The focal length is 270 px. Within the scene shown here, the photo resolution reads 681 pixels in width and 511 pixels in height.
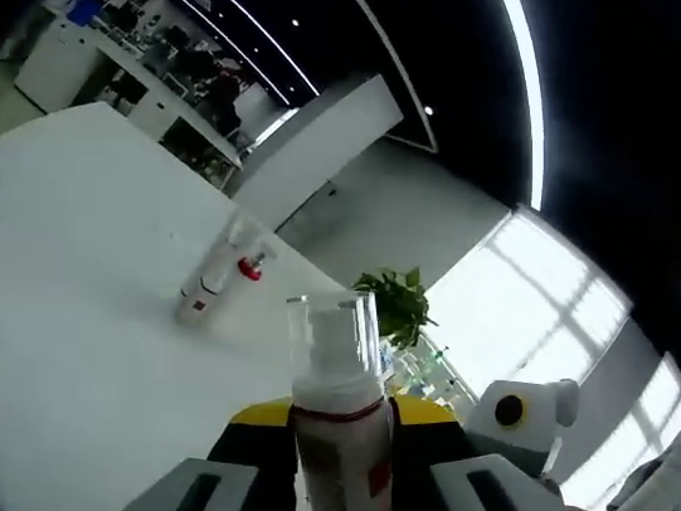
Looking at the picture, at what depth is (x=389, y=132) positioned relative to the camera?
375.5 centimetres

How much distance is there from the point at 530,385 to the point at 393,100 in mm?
3216

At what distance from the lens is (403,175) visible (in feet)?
11.124

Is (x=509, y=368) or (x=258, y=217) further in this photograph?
(x=258, y=217)

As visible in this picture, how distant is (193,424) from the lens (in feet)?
0.718

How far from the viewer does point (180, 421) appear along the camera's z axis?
209mm

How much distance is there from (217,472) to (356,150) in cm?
312.7

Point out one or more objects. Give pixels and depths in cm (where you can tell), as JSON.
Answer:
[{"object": "pump bottle", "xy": [339, 443], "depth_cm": 7.6}, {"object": "white table", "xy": [64, 336]}]

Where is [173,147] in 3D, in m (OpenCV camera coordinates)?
(-1.949, -1.307, 2.491)

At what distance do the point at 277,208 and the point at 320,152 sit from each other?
77.4 cm

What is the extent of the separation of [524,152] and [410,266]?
1.750 meters

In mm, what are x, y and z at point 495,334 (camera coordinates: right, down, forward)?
(1397, 681, 2024)

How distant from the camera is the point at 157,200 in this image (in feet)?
1.716

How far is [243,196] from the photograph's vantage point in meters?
2.636

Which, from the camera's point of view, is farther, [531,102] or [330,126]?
[330,126]

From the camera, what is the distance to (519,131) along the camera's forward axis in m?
1.940

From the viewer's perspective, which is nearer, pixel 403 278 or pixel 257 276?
pixel 257 276

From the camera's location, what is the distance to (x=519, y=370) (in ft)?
5.768
